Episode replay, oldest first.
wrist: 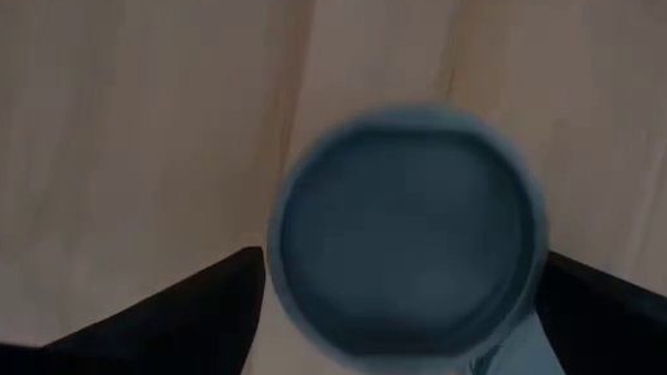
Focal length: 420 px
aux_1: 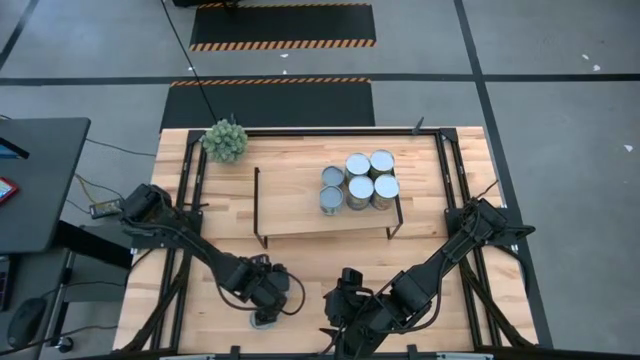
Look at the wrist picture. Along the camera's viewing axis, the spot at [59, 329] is 14 cm out.
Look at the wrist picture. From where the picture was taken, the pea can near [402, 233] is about 10 cm away.
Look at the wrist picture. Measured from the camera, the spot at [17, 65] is 13 cm away.
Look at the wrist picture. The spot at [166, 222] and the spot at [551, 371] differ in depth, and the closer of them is the spot at [551, 371].
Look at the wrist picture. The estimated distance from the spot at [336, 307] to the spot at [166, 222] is 7 cm.
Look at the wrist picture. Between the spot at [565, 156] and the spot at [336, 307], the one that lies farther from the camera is the spot at [565, 156].
